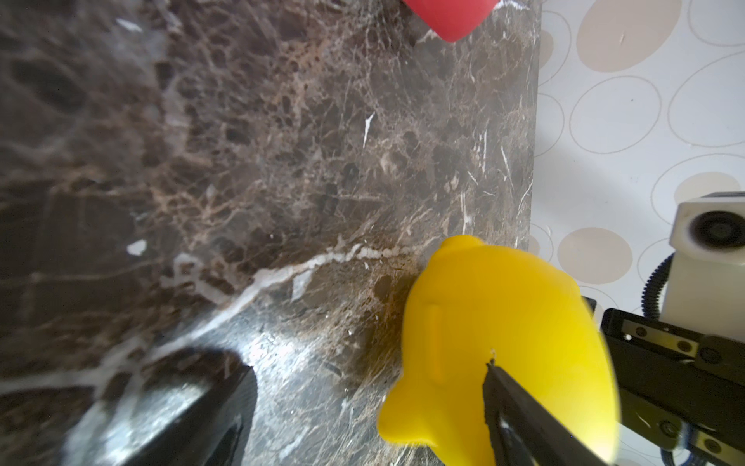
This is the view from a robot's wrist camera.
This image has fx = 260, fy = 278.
end effector tip to the yellow piggy bank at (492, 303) distance	2.6 in
